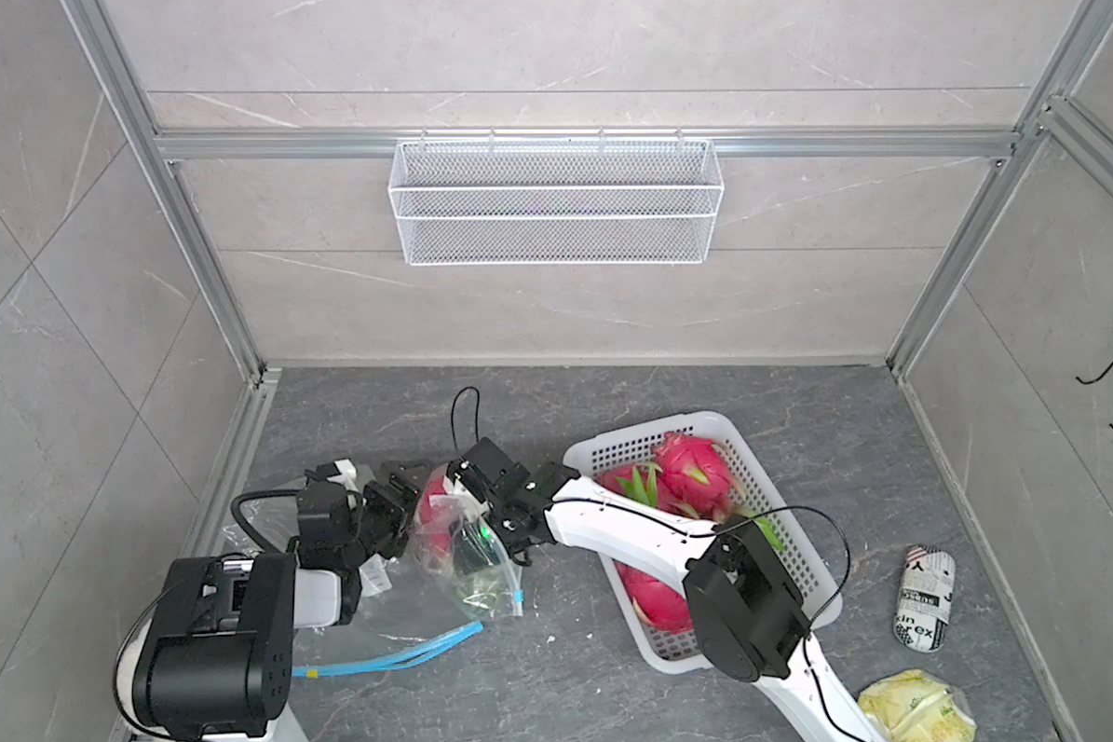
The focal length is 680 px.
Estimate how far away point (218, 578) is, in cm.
55.3
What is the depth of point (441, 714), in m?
0.847
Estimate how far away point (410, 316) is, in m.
1.196
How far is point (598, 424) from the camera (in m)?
1.146
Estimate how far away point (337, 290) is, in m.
1.133
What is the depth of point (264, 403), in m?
1.199
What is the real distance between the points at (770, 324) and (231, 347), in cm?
95.5
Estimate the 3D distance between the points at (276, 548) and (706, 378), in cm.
78.1
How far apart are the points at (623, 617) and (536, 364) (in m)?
0.551
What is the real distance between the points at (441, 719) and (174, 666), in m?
0.434
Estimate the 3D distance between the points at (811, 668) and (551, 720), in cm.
35.5
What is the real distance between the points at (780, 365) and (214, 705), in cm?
105.0
